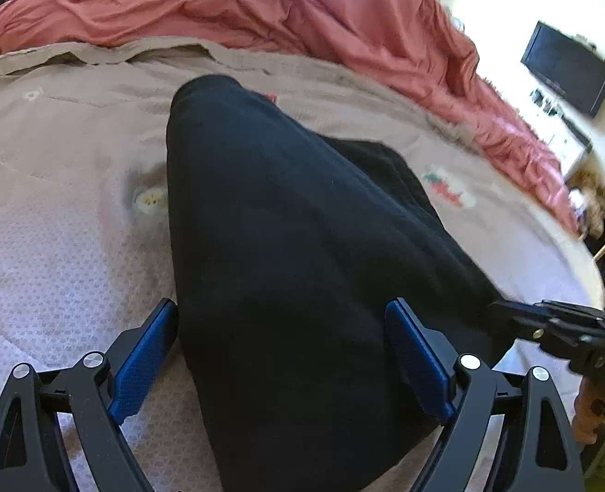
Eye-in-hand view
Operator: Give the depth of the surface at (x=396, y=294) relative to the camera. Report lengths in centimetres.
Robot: 12.2 cm.
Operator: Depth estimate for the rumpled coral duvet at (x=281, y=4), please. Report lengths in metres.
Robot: 0.419 m.
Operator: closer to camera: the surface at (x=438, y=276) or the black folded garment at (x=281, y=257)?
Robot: The black folded garment at (x=281, y=257).
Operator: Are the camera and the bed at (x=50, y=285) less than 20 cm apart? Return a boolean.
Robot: True
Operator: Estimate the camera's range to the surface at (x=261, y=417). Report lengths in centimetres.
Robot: 8.2 cm.
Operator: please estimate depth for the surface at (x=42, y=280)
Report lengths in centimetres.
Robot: 11.0 cm.
